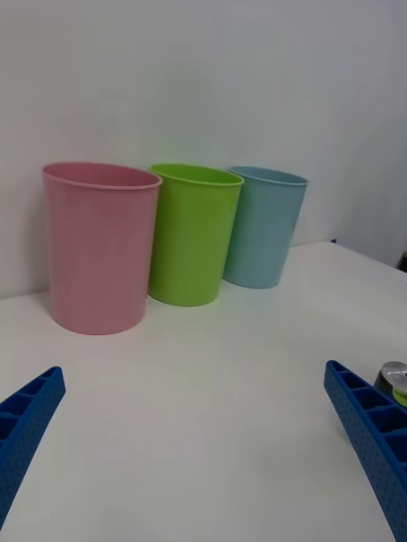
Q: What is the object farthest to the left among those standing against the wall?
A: It is a pink, open-topped bin.
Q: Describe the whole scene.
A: Three colourful bins, pink, green and light blue, stand in a row on a white table against a pale wall. Two blue gripper fingers reach in from the lower left and lower right edges. A small can-like object with a silver top is partly visible at the right edge, behind the right finger.
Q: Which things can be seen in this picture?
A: There are three open-topped bins in pink, green and light blue, a small can-like object with a silver top, a white table, a pale wall and two blue gripper fingers.
Q: How far away from the viewer does the can at x=395, y=382 sit, in metres? Use a full sentence.
A: The camera is separated from the can at x=395, y=382 by 0.337m.
